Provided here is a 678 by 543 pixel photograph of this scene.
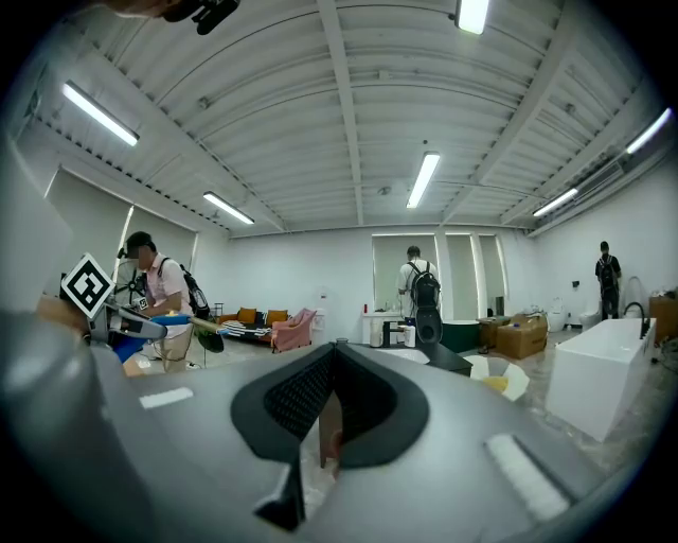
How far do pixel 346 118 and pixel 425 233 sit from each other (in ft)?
10.111

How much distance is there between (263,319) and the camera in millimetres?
3565

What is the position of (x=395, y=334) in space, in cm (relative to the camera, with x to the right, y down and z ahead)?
(108.5, 123.4, 267.1)

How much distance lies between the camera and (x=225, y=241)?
4.042 metres

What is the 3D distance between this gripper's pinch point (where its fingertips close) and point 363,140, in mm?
2145

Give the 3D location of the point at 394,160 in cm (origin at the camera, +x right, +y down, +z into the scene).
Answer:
(79.1, -141.8, 185.2)

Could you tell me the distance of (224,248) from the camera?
402.7 cm

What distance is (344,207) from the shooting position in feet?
10.242

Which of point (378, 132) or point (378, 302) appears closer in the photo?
point (378, 132)

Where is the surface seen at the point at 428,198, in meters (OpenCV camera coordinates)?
(1.750, -1.273, 2.646)

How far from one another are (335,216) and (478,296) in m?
3.820

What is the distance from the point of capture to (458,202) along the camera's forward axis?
2.403 metres

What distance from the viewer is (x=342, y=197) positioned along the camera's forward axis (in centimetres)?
278.9

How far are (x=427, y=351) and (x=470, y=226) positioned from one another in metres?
3.935

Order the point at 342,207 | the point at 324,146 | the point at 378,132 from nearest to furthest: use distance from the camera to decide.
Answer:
1. the point at 378,132
2. the point at 324,146
3. the point at 342,207

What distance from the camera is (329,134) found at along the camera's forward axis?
1.503 meters

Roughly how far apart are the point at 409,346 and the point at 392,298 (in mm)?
2440

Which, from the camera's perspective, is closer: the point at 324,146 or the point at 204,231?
the point at 324,146

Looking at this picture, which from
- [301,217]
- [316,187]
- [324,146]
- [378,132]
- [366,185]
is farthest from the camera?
[301,217]

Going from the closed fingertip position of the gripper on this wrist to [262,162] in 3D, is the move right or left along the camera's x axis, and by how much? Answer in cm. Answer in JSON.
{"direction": "left", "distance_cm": 100.1}

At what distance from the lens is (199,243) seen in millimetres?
3273

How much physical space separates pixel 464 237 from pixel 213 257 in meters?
6.480

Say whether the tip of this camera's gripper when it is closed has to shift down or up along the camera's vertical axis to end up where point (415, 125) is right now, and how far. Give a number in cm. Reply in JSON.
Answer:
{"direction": "up", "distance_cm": 157.5}

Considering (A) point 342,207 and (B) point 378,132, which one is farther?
(A) point 342,207

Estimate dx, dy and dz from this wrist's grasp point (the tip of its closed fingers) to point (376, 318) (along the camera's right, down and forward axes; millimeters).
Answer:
(753, 900, 2686)

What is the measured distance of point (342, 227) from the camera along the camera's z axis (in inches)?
140.27

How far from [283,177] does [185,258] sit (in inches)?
125.35
